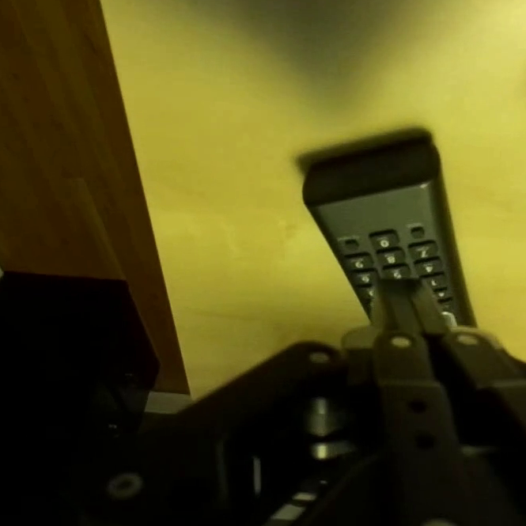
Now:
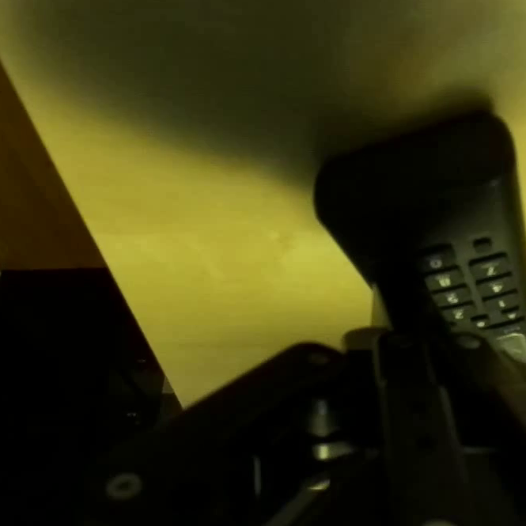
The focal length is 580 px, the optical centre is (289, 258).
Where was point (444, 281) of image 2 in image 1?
[400, 260]
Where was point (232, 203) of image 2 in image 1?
[255, 194]
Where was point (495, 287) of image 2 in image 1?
[435, 269]
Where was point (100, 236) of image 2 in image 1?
[153, 210]
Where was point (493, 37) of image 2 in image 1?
[440, 96]
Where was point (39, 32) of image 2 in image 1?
[148, 61]
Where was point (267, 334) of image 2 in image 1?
[267, 308]
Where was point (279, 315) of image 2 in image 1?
[278, 292]
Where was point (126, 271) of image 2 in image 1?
[166, 241]
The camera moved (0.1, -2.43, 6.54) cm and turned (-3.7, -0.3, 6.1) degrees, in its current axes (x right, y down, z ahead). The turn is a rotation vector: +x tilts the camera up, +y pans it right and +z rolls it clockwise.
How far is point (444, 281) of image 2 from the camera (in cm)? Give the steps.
Same point in image 1: (400, 260)
Lens distortion: small
Corrected for the turn = (400, 260) rotated by (3.7, 0.3, -6.1) degrees = (401, 211)
Shift in y = 211 - 281 = -70 px
Pixels from centre = 211 - 258 = -47 px
Depth = (focal length × move down - pixels from centre × move ahead) / shift = (580 × (-2.43) - (-47) × 6.54) / (-70) = (-1409.4 - (-307.38)) / (-70) = -1102.02 / (-70) = 15.7 cm
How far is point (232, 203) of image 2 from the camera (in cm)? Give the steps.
Same point in image 1: (255, 194)
Lens distortion: small
Corrected for the turn = (255, 194) rotated by (3.7, 0.3, -6.1) degrees = (249, 160)
Shift in y = 160 - 203 = -43 px
Pixels from centre = 160 - 258 = -98 px
Depth = (focal length × move down - pixels from centre × move ahead) / shift = (580 × (-2.43) - (-98) × 6.54) / (-43) = (-1409.4 - (-640.92)) / (-43) = -768.48 / (-43) = 17.9 cm
